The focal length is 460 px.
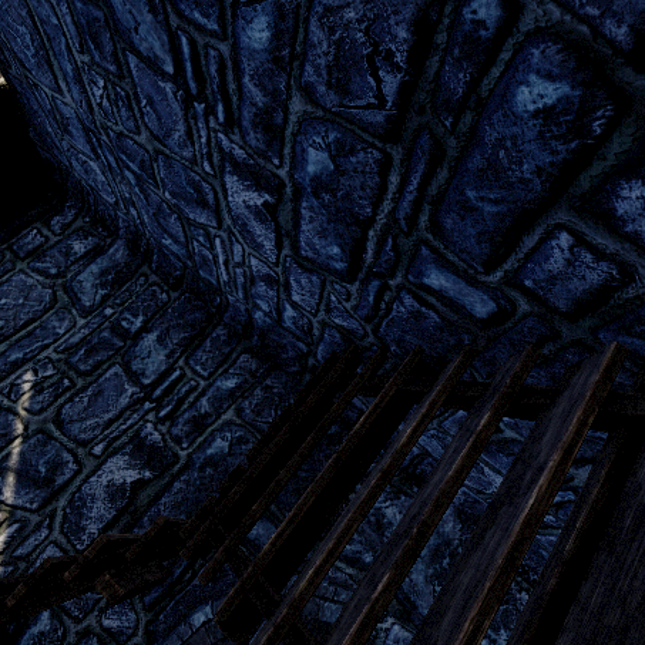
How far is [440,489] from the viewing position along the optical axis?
1.92 meters

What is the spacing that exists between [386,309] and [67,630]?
4.22m

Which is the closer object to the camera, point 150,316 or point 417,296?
point 417,296

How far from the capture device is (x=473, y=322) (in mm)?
2632

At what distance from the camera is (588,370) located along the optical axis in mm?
1925

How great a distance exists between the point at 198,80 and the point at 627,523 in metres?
2.83

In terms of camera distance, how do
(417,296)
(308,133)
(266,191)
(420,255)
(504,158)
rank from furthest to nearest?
(266,191) → (417,296) → (420,255) → (308,133) → (504,158)

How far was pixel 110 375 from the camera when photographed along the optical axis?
522cm

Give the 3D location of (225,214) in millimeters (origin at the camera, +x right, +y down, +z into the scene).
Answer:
(-799, -892, 3630)

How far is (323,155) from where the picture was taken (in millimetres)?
2376

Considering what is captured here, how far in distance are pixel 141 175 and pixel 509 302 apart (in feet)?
11.5

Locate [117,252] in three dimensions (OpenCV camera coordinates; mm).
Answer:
(-2749, -942, 5845)

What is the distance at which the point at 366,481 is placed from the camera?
2.43 m

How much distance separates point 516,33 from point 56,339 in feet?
18.3

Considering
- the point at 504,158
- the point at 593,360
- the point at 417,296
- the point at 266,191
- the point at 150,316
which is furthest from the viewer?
the point at 150,316

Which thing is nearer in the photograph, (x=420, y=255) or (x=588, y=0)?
(x=588, y=0)

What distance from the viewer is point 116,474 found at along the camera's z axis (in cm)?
480

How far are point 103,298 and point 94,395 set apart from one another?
1.26 metres

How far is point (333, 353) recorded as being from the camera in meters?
3.84

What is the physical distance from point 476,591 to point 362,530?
362 centimetres

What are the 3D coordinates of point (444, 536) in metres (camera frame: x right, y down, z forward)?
(1.24, 2.19, 4.95)

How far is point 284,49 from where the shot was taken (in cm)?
201

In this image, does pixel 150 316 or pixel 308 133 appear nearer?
pixel 308 133
